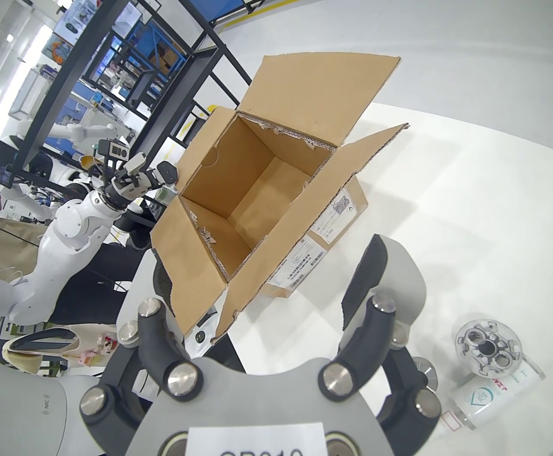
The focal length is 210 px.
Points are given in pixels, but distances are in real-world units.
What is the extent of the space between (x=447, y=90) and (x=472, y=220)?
1.164m

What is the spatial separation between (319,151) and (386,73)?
119 millimetres

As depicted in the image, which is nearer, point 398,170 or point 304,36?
point 398,170

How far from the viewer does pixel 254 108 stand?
1.325 ft

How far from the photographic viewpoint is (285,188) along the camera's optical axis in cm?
49.6

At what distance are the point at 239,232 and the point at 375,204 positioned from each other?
1.037 ft

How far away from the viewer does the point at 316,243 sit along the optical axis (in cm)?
34.9

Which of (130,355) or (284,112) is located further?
(284,112)

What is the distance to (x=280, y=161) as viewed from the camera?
21.41 inches

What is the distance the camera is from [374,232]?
351 mm

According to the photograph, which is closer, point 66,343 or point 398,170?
point 398,170

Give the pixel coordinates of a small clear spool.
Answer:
[489, 349]

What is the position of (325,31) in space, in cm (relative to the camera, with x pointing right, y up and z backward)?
(45.3, 174.5, -178.1)

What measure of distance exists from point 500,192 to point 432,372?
0.826ft

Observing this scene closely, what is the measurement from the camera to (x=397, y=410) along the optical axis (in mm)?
61

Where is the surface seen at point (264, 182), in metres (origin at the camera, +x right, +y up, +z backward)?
(-0.027, 0.109, -0.548)

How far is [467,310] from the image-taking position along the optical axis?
0.251 metres

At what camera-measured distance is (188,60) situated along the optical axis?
959mm
